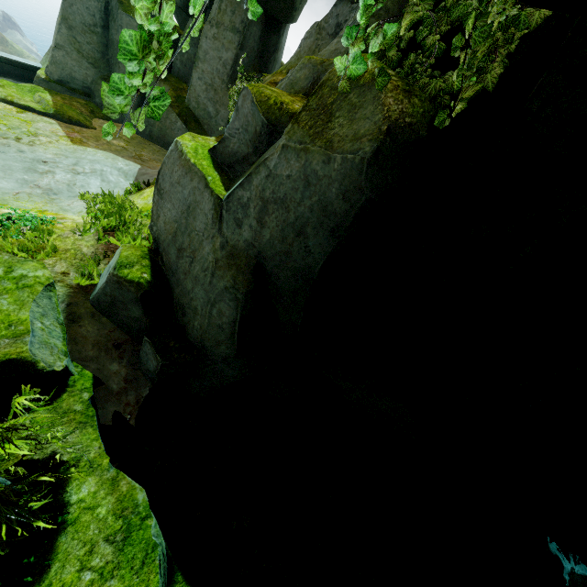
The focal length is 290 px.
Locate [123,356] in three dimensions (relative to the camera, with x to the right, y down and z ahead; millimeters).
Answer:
(-2699, 997, 4656)

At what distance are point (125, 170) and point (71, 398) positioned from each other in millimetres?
9010

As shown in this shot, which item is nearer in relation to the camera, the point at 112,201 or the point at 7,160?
the point at 112,201

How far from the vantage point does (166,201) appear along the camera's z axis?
4.48 m

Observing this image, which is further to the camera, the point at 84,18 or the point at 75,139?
the point at 84,18

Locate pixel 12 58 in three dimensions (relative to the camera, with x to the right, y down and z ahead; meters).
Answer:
(-12.80, -10.71, 13.37)

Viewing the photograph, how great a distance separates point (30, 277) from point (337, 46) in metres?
6.70

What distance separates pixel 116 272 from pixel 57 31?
15.2 meters

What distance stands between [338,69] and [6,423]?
175 inches

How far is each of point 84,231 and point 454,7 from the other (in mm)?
6403

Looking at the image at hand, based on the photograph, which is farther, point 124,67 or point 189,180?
point 124,67

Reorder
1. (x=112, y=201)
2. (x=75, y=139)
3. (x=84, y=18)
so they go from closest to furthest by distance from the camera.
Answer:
(x=112, y=201) → (x=75, y=139) → (x=84, y=18)

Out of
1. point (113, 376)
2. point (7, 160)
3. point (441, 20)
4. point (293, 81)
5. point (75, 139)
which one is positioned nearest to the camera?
point (441, 20)

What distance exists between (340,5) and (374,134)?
7556 millimetres

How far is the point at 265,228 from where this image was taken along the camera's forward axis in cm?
363

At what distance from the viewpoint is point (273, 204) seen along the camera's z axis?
3.46 metres

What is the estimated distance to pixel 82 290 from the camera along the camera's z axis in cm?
478

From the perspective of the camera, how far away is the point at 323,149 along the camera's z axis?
303 cm

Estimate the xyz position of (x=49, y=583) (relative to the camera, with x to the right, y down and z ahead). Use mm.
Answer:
(-2256, 2679, 2709)

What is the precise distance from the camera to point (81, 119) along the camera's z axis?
37.8 feet

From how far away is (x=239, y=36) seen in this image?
11.8m

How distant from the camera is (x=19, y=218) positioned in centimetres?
513

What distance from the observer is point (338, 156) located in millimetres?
2939
